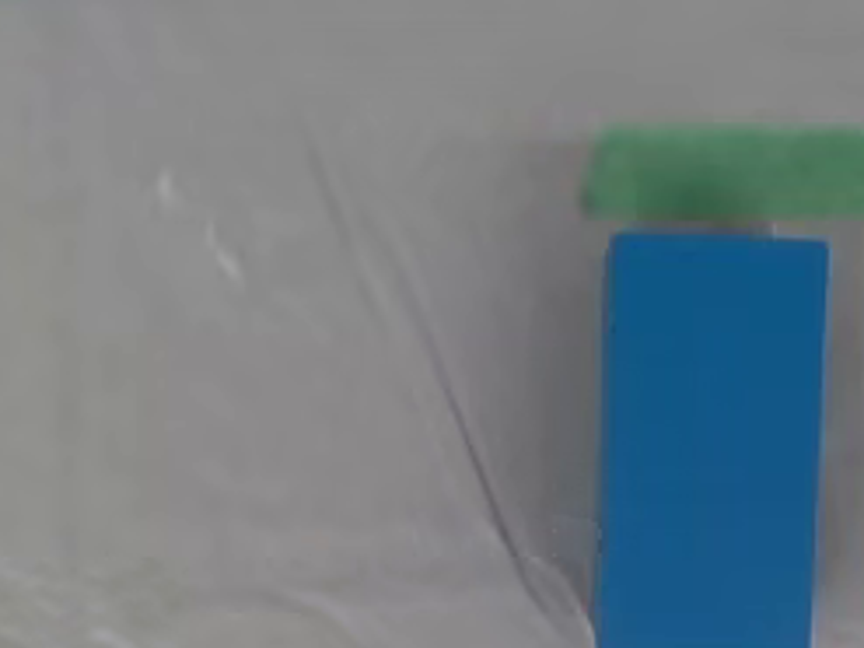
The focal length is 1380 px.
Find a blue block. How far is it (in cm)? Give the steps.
Pixel: (715, 327)
Edge pixels: (604, 446), (818, 454)
Span in the image = sqrt((818 - 604)^2 + (454 - 446)^2) = 214 px
Actual span: about 3.9 cm
Distance from the camera = focal length * actual span / span in the image = 1380 * 3.9 / 214 = 25.1 cm
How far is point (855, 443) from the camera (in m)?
0.29
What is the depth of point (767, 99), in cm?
27.9
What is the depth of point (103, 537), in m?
0.29
